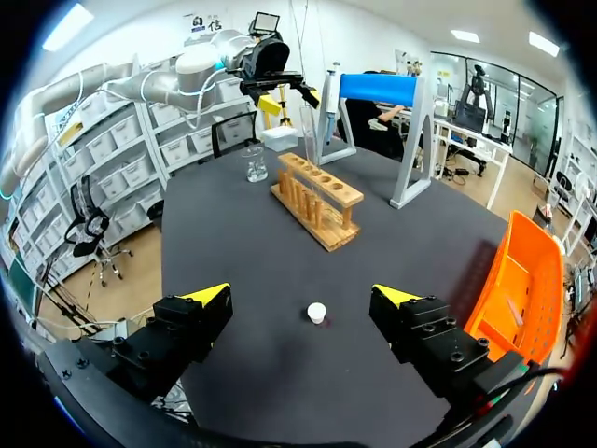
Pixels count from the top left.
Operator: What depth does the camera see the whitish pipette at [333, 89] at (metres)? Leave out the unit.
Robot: 0.414
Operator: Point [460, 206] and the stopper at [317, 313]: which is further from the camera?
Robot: point [460, 206]
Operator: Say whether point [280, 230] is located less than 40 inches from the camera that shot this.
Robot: Yes
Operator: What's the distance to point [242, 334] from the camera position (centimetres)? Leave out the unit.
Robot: 21.8
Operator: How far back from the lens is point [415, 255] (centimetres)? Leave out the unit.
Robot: 28.3
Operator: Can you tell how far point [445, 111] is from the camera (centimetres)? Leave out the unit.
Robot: 126.4
